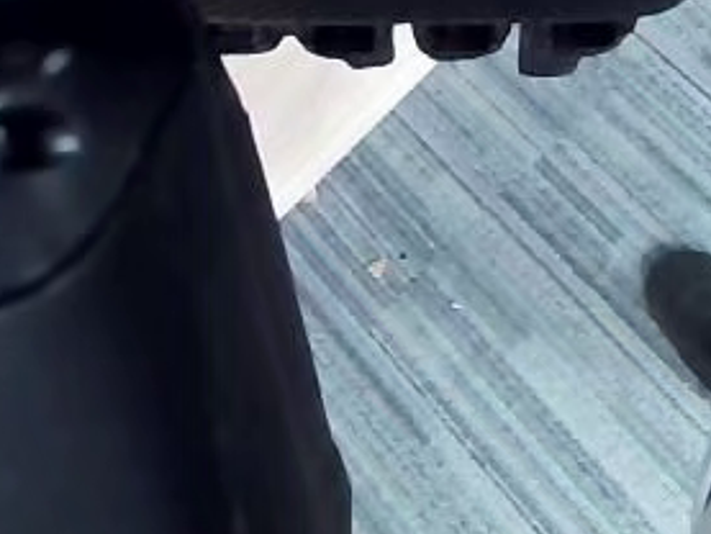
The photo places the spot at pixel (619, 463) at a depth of 586 mm.
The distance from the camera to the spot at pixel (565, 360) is 602 mm.
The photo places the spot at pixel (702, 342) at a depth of 573 mm.
